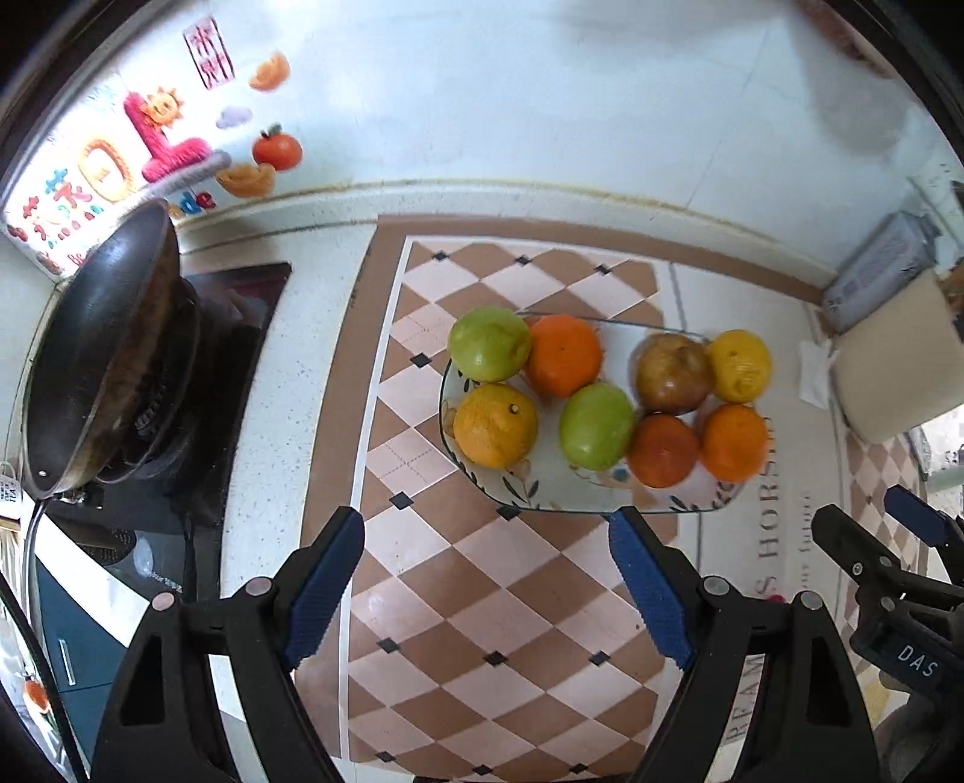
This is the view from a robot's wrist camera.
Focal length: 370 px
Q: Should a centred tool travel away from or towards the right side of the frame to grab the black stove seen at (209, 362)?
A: Away from.
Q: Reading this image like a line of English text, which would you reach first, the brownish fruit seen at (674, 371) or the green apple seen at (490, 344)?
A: The green apple.
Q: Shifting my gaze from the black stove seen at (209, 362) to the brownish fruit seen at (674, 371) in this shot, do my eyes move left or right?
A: Right.
